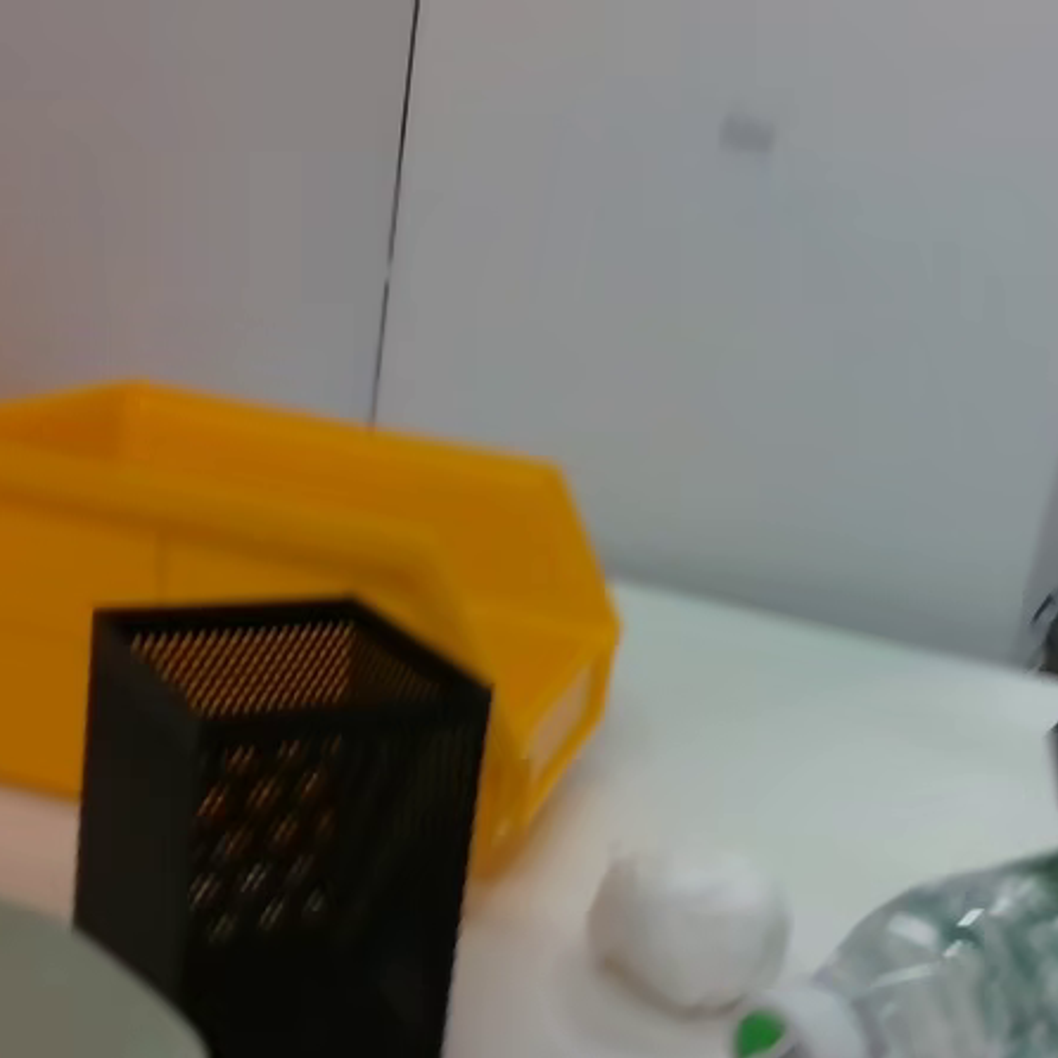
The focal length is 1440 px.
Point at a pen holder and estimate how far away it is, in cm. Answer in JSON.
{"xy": [288, 833], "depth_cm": 31.7}
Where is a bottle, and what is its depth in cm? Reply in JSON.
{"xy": [985, 999], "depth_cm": 36.2}
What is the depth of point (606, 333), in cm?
85.5
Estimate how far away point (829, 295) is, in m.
0.824
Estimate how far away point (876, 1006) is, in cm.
35.4
